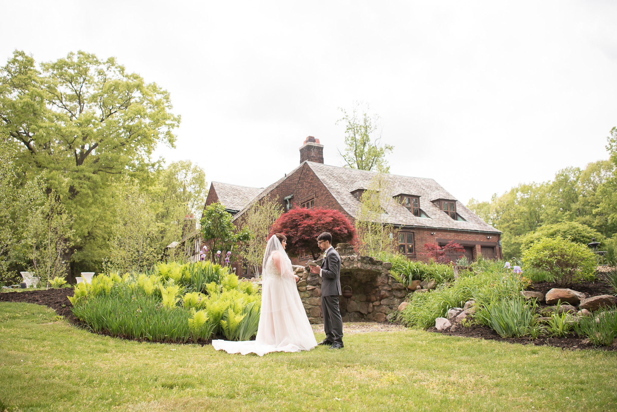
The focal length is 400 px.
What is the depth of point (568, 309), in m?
7.06
